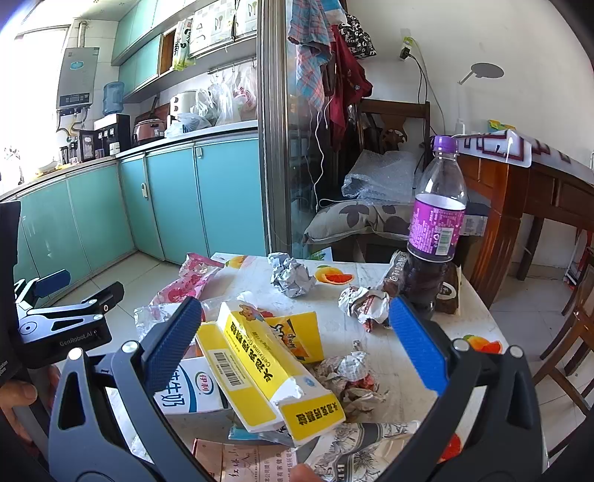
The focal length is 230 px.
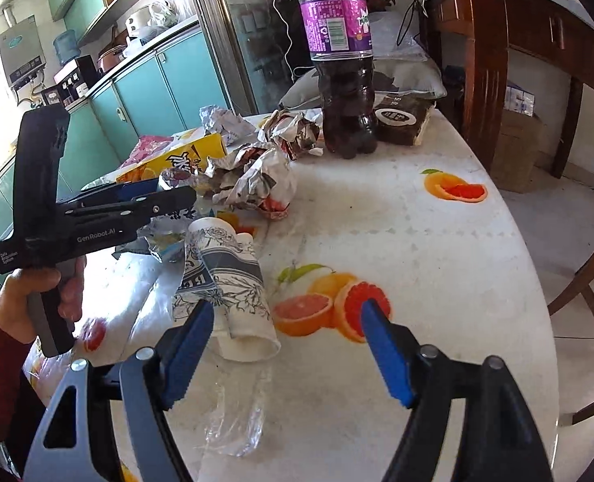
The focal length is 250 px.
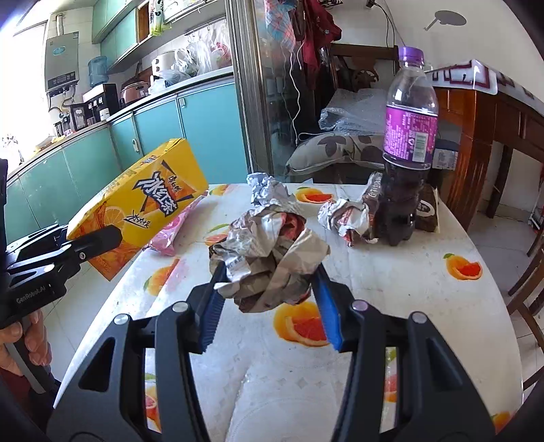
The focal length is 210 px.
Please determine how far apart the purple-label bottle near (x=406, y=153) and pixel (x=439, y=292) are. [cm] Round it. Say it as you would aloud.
seventeen centimetres
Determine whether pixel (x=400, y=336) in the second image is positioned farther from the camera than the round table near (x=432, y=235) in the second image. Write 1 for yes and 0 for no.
0
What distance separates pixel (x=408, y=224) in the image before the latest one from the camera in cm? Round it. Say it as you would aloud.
nineteen centimetres
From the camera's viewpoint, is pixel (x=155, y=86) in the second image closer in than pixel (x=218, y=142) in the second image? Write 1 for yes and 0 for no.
0
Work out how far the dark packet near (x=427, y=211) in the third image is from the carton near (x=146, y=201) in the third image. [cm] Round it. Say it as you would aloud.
thirty-seven centimetres
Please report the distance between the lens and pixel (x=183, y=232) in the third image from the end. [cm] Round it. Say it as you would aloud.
one hundred fourteen centimetres
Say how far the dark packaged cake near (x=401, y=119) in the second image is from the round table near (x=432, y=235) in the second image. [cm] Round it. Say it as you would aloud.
seventeen centimetres
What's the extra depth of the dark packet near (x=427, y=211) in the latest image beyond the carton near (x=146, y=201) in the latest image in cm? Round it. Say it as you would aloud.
twelve centimetres
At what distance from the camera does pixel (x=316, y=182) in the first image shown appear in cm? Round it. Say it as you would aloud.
eighty-five centimetres
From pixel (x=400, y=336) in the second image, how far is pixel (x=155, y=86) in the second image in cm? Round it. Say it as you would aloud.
one hundred twenty-six centimetres
